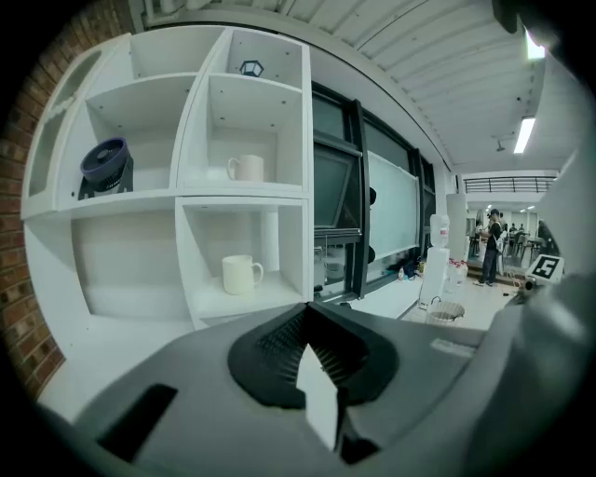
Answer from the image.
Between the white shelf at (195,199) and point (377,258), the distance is 180.7 centimeters.
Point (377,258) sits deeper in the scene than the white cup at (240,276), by 124.6 centimeters.
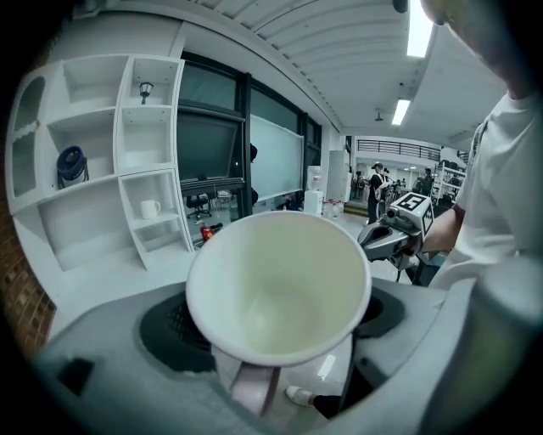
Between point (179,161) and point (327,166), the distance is 348.8 centimeters.
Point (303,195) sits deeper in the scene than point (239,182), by 150.4 centimeters.
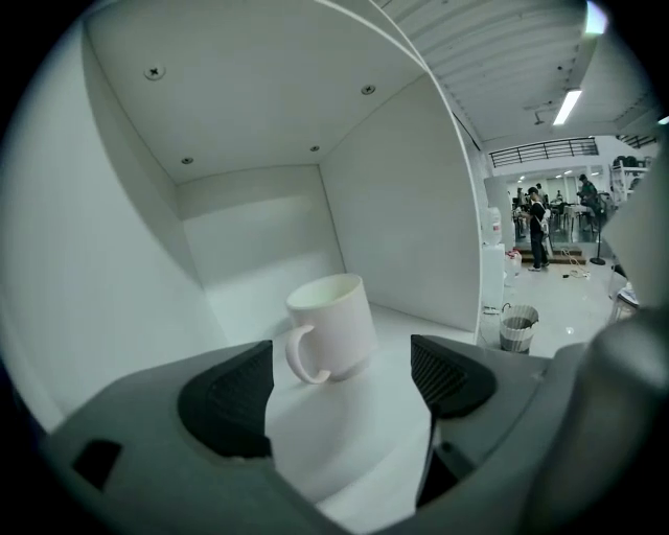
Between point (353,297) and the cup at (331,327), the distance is 3.1 centimeters.
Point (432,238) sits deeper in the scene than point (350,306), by 2.9 centimeters.
